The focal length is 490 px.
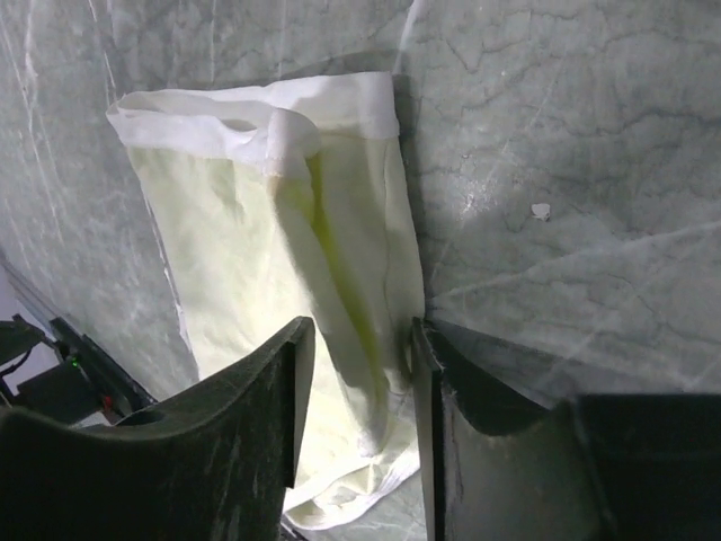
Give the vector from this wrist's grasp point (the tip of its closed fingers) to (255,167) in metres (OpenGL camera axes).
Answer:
(-0.035, 0.051, -0.009)

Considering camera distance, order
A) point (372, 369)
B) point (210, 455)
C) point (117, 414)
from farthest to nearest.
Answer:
point (117, 414), point (372, 369), point (210, 455)

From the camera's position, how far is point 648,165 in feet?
0.29

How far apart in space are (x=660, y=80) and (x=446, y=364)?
0.07 meters

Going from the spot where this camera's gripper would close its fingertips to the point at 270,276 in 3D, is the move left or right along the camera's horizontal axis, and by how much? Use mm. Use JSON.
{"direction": "left", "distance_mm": 34}

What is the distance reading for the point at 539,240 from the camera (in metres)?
0.11

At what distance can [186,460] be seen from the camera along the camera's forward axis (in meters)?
0.06

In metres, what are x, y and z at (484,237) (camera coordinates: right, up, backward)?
(0.032, 0.008, -0.122)

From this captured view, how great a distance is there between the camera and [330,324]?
13.2cm

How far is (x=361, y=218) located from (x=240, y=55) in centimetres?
7.3

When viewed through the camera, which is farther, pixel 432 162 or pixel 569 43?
pixel 432 162

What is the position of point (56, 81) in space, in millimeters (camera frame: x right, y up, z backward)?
(-170, 106, -279)

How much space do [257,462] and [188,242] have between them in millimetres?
149

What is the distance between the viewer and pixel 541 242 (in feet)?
0.37

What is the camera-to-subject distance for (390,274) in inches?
5.44

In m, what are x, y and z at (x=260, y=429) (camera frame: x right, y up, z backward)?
(-0.018, -0.029, -0.091)

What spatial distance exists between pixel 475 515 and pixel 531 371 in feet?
0.24

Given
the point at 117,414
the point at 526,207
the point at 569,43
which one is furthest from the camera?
the point at 117,414

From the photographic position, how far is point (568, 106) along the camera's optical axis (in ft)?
0.31

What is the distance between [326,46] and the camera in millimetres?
133

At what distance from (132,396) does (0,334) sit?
232mm

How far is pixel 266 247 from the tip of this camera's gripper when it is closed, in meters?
0.05

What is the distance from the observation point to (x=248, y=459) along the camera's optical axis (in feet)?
0.27

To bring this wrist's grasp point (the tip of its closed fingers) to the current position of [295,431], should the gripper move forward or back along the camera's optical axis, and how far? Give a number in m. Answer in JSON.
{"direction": "back", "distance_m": 0.024}

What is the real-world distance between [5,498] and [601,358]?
4.46 inches

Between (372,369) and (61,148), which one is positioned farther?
(61,148)

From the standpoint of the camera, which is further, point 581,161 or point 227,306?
point 227,306
